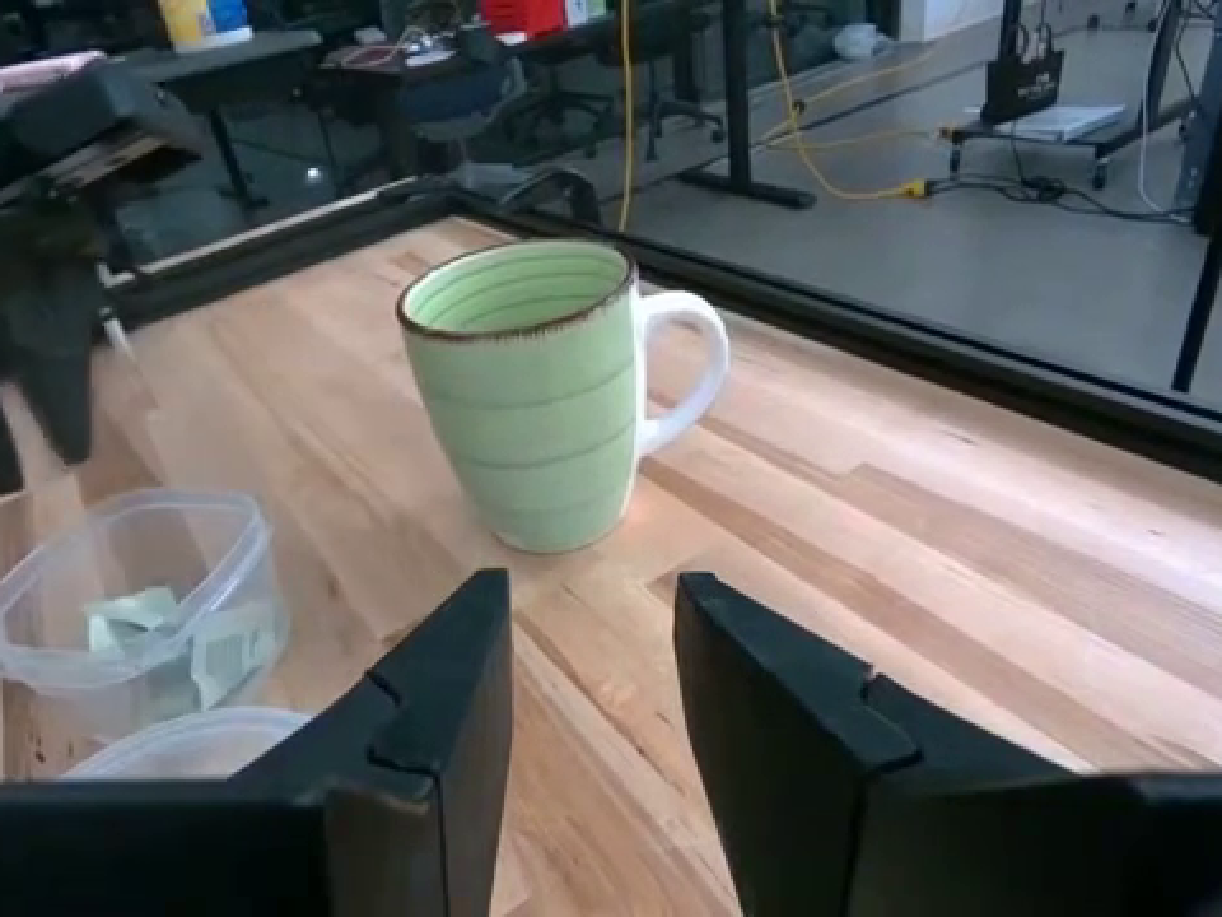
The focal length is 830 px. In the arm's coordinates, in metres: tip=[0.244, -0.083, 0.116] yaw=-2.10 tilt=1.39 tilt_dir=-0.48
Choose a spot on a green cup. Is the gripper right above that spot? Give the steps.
Green cup: pixel (548, 393)
Spot straight below the gripper: below the picture
Gap right in the picture ≈ -0.016 m
Gap up in the picture ≈ 0.172 m
Picture right, in the arm's axes = (cos(yaw), sin(yaw)) = (cos(-2.10), sin(-2.10)) = (-0.505, -0.863)
Picture up, in the arm's axes = (-sin(yaw), cos(yaw)) = (0.863, -0.505)
Move = gap right × picture right + gap up × picture up = -0.016 × (-0.505, -0.863) + 0.172 × (0.863, -0.505) = (0.157, -0.073) m
Goal = tip + move = (0.244, -0.083) + (0.157, -0.073) = (0.401, -0.156) m
Length of the move = √(0.157² + (-0.073)²) = 0.173 m
Lined up (within 0.02 m)? 0.173 ≥ 0.02, so no
